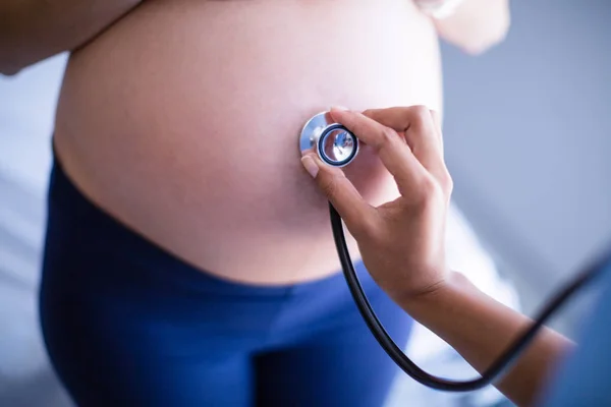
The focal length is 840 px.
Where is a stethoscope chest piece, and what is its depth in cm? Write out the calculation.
Location: (329, 140)
Endpoints: (304, 125), (354, 157)
Size in pixels = √((354 − 304)² + (157 − 125)²) = 59 px
Real size ≈ 4.2 cm
Distance from the camera = focal length × real size ÷ size in pixels = 840 × 4.2 ÷ 59 = 59.8 cm
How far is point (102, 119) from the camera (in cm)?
61.3
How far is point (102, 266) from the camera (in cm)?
65.6
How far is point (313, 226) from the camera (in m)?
0.625
